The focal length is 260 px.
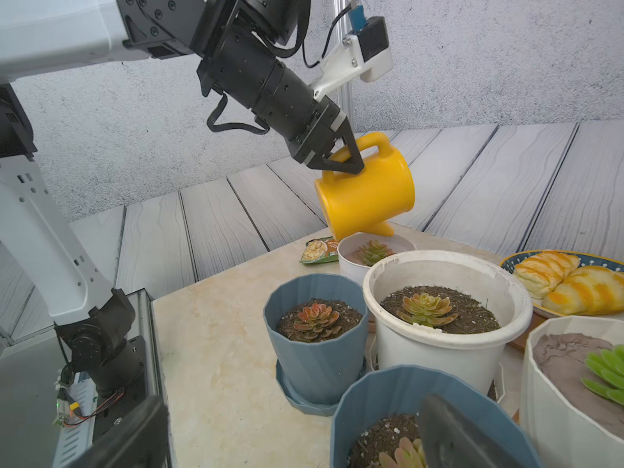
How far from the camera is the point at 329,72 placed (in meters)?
0.289

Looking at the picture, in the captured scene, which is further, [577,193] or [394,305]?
[577,193]

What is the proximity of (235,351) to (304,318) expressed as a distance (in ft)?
0.565

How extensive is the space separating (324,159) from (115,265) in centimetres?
63.9

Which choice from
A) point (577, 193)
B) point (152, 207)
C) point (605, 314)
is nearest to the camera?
point (605, 314)

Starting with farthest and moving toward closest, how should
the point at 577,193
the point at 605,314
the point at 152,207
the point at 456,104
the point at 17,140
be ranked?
the point at 152,207, the point at 456,104, the point at 577,193, the point at 605,314, the point at 17,140

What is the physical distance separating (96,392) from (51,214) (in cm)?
27.2

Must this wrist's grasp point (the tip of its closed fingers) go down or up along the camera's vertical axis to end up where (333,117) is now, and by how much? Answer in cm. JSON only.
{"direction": "up", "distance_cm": 16.9}

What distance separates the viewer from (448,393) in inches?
8.68

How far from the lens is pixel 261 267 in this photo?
656mm

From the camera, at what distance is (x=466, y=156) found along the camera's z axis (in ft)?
2.089

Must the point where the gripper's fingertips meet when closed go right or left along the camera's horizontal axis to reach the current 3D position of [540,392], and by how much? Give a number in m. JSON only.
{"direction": "right", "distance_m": 0.187}

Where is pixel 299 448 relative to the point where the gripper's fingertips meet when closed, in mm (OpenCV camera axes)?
(-9, 178, 201)

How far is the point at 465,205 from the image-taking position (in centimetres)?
64.8

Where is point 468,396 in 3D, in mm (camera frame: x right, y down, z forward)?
(124, 120, 210)

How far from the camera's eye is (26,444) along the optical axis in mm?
327

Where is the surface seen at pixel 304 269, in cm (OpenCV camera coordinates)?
(-2.0, 8.2, 62.3)

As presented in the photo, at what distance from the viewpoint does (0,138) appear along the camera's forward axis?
26.5 centimetres

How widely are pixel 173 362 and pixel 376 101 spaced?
835 mm

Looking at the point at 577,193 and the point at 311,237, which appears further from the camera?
the point at 311,237

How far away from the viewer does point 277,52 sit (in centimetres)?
26.0

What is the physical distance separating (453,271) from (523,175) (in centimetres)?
33.2

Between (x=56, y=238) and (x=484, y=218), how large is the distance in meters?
0.768

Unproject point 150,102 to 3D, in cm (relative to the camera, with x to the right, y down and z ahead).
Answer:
(-45.6, -34.2, 72.8)

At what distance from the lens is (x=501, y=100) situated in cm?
58.5

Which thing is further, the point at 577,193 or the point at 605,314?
the point at 577,193

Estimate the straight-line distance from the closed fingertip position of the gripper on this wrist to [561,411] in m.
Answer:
0.227
